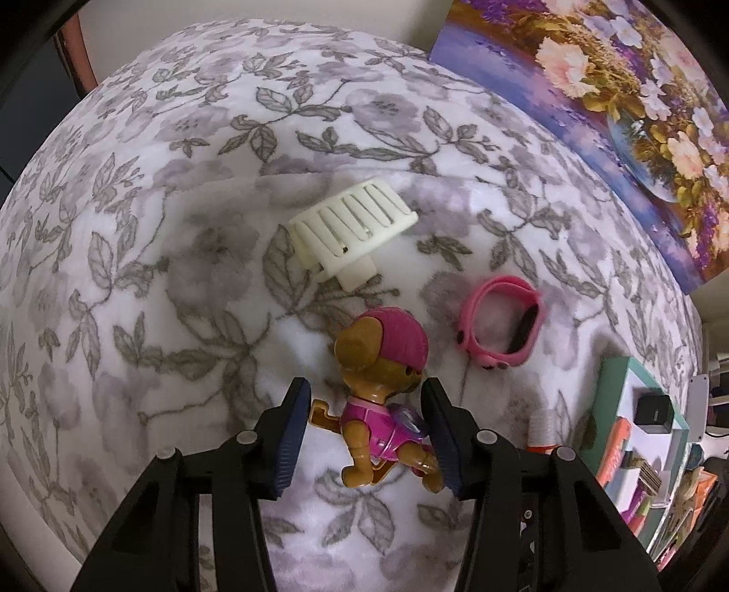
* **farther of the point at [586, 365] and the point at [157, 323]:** The point at [586, 365].
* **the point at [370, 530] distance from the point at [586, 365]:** 195 millimetres.
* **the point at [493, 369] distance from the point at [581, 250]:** 153 millimetres.
